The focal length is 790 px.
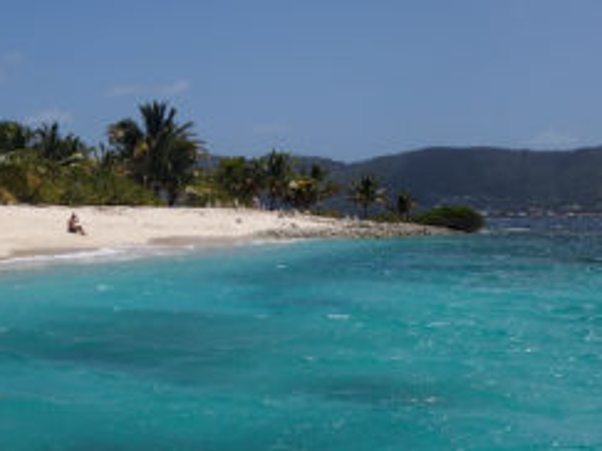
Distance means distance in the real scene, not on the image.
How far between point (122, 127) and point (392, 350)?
173 feet

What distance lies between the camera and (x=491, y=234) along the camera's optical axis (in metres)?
69.0

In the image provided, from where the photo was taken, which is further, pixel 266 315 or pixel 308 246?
pixel 308 246

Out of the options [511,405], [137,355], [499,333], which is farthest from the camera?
[499,333]

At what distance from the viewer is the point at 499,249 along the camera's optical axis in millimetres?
44286

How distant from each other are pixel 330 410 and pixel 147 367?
2.82m

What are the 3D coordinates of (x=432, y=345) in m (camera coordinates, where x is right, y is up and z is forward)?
(1.92, -1.81, 12.50)

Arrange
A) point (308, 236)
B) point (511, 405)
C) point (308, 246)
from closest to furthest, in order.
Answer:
1. point (511, 405)
2. point (308, 246)
3. point (308, 236)

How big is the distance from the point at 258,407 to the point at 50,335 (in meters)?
5.11

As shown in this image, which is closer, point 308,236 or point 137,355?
point 137,355

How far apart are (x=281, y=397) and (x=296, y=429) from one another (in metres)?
1.24

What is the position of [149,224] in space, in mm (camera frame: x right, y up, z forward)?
(-8218, 56, 42302)

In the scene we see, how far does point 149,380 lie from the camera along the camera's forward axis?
30.6 feet

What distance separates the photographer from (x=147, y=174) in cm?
5993

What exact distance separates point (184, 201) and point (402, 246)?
25150mm

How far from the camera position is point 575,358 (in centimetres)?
1190

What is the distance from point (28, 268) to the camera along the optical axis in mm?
22415

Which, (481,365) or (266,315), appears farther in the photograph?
(266,315)

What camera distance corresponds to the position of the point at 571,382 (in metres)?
10.2

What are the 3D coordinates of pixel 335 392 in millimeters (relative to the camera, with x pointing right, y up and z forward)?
(353, -1865, 9107)

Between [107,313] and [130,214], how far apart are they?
102 ft

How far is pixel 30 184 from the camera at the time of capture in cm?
4345

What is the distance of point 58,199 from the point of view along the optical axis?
44.7m
